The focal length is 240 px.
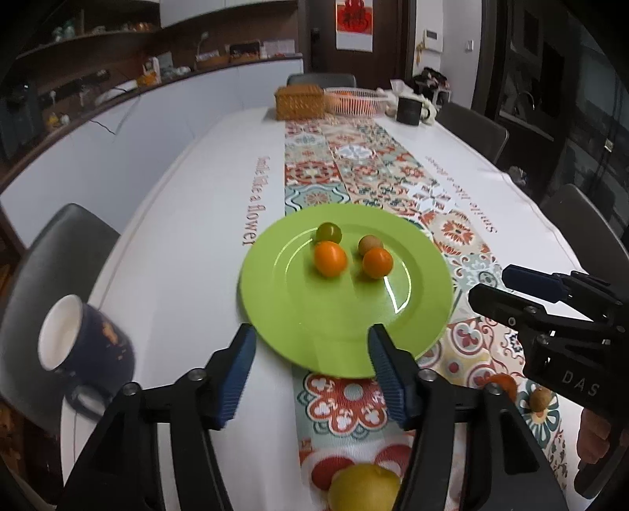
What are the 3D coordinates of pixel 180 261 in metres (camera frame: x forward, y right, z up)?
(0.279, -0.168, 0.008)

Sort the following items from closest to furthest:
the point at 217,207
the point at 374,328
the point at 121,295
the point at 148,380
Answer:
1. the point at 374,328
2. the point at 148,380
3. the point at 121,295
4. the point at 217,207

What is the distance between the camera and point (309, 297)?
0.770 ft

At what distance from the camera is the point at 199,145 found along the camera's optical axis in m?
0.573

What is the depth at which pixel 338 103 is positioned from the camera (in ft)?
2.245

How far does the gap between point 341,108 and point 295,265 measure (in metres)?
0.701

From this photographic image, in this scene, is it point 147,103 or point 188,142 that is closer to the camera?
point 147,103

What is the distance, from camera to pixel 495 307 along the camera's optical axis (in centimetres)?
10.8

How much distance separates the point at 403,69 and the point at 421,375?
95.63 inches

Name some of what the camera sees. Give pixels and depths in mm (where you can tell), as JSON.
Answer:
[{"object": "plate", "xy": [274, 314], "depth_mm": 213}, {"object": "lemon", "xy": [363, 488]}]

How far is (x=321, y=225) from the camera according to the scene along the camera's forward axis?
10.60 inches

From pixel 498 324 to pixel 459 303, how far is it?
0.057m

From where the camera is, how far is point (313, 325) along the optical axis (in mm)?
213

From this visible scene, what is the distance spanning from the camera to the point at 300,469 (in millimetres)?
136

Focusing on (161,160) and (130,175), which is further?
(161,160)

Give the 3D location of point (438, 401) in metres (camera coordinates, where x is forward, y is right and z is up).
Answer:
(0.061, 0.041, -0.043)

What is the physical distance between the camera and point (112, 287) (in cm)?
25.1

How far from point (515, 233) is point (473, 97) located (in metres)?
1.685
